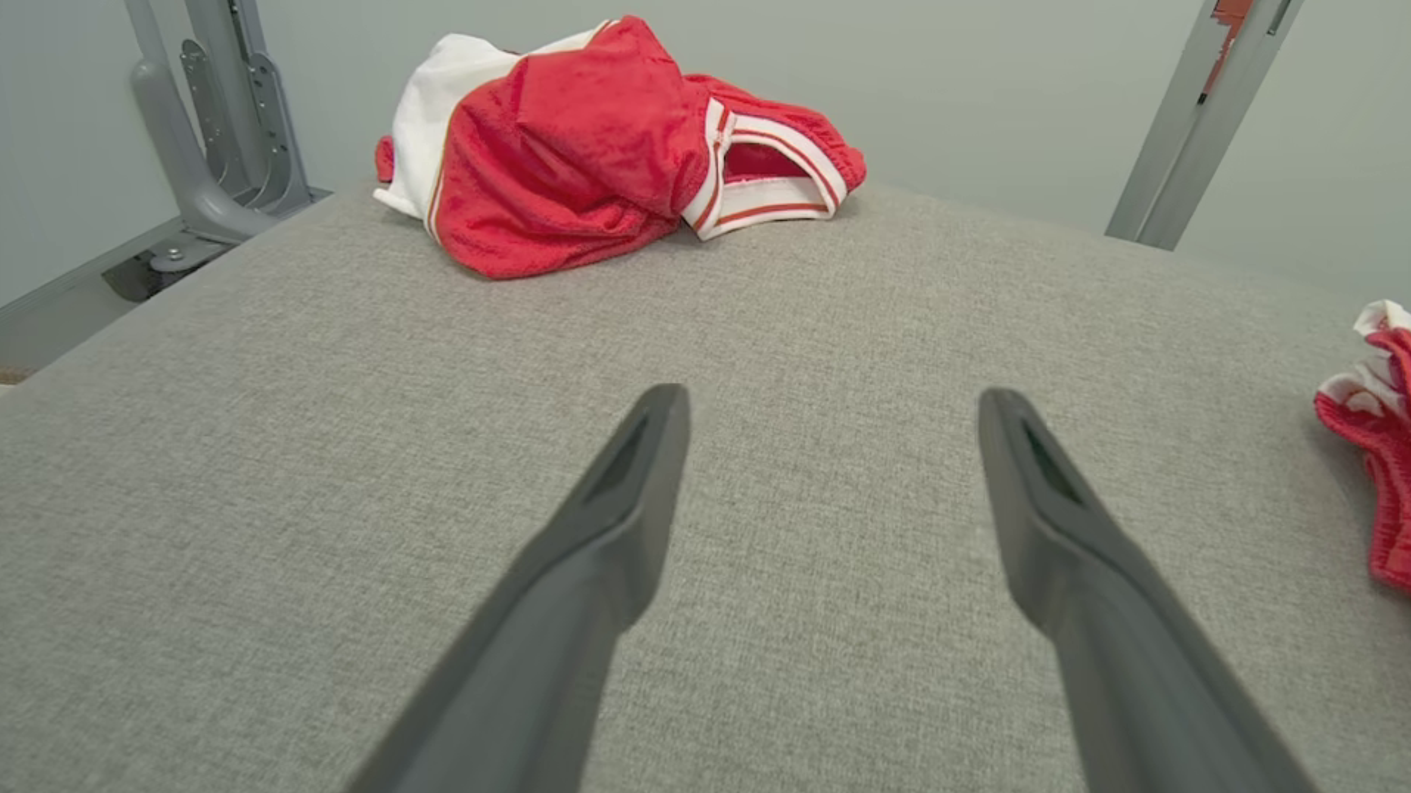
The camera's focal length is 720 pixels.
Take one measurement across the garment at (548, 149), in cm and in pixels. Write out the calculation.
Physical size ≈ 21.4 cm
Endpoints: (392, 166), (826, 119)
Size in pixels = √((826 - 392)² + (166 - 119)²) = 437 px
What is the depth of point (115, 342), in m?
0.259
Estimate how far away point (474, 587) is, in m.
0.192
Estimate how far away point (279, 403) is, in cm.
23.4
